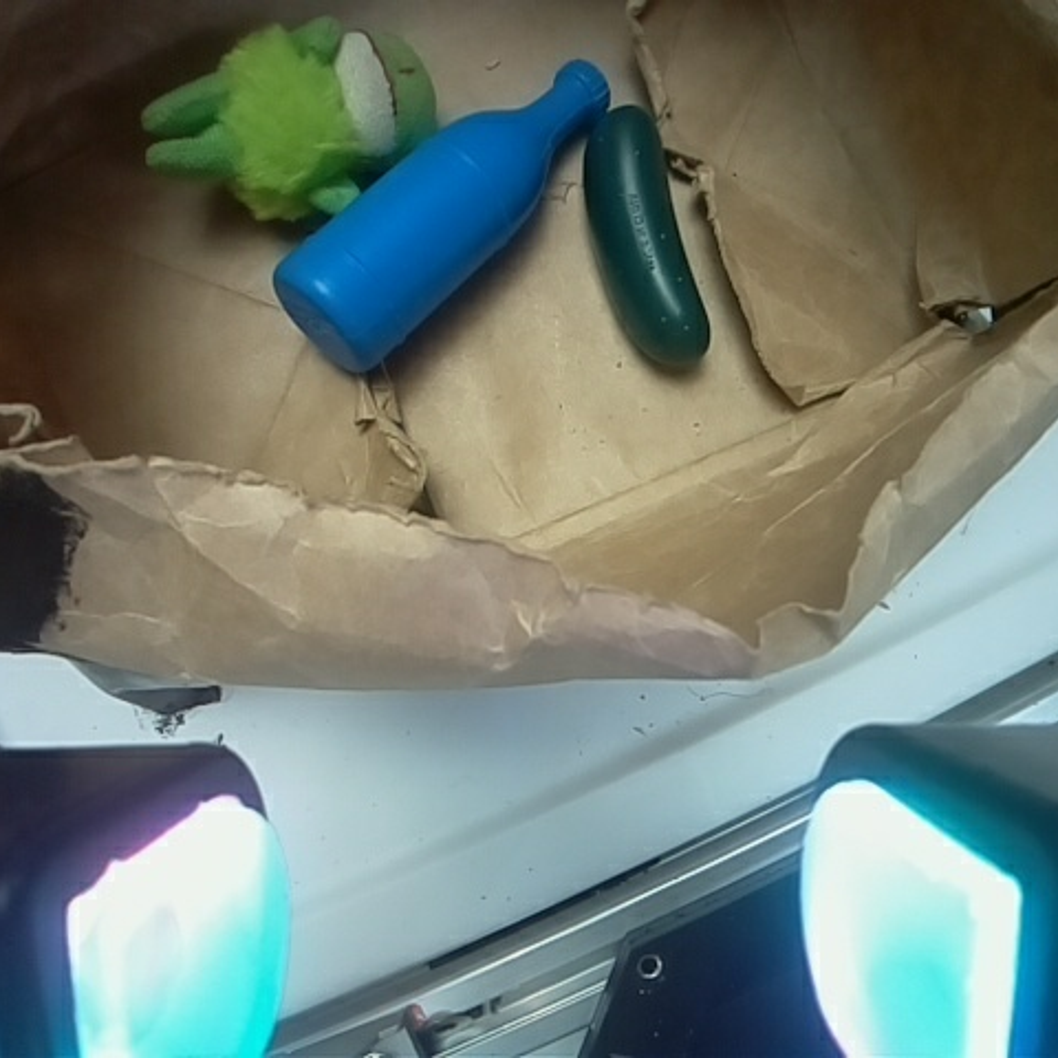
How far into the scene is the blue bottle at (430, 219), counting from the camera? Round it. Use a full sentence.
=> The blue bottle at (430, 219) is at a depth of 18 centimetres.
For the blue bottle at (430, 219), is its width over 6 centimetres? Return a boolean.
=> False
